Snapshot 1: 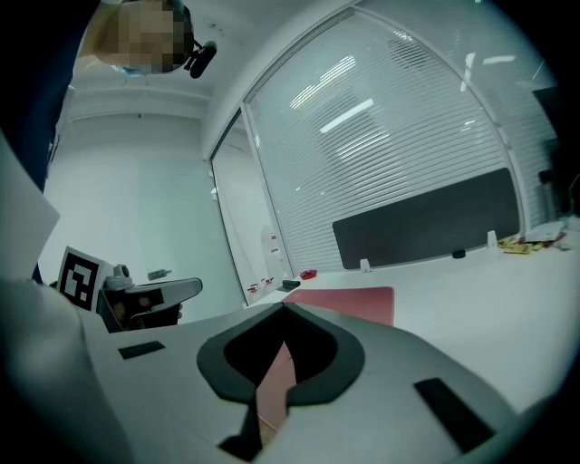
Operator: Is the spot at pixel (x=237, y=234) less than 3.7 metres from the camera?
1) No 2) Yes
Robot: 2) Yes
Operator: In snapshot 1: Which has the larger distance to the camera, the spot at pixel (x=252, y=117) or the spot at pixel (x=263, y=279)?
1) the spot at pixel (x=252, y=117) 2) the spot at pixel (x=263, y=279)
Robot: 2) the spot at pixel (x=263, y=279)
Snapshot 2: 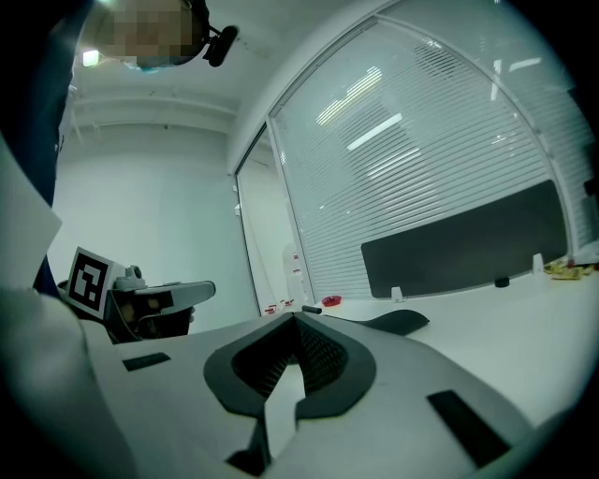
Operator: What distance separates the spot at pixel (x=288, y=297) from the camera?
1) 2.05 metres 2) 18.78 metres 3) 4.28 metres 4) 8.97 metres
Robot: 1) 2.05 metres
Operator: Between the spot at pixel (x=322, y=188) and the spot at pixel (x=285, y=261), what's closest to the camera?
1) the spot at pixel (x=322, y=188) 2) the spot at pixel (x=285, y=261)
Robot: 1) the spot at pixel (x=322, y=188)
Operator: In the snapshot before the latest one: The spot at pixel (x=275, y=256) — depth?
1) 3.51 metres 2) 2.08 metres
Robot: 2) 2.08 metres
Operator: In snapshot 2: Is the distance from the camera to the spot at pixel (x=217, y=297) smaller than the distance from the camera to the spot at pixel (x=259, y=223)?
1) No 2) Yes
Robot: 2) Yes
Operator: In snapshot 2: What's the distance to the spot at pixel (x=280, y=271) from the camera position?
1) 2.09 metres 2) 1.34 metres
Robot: 1) 2.09 metres
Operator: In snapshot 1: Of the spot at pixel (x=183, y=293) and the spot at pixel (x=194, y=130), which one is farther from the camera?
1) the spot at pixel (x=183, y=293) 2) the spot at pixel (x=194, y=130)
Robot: 2) the spot at pixel (x=194, y=130)
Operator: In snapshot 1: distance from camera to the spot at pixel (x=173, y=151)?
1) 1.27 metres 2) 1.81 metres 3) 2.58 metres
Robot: 1) 1.27 metres
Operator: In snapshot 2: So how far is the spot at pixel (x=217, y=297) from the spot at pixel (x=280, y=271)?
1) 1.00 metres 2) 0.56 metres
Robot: 1) 1.00 metres
